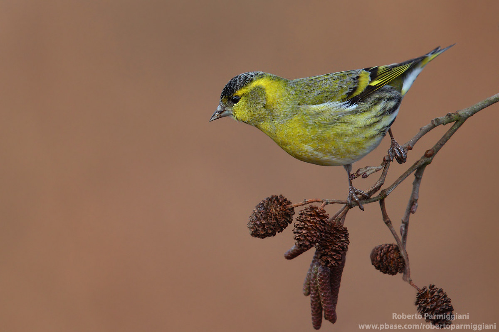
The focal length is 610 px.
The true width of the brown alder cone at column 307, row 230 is 12 mm.
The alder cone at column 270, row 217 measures 16 mm across.
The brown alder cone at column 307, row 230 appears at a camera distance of 252 mm.
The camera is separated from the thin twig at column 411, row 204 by 273 mm.
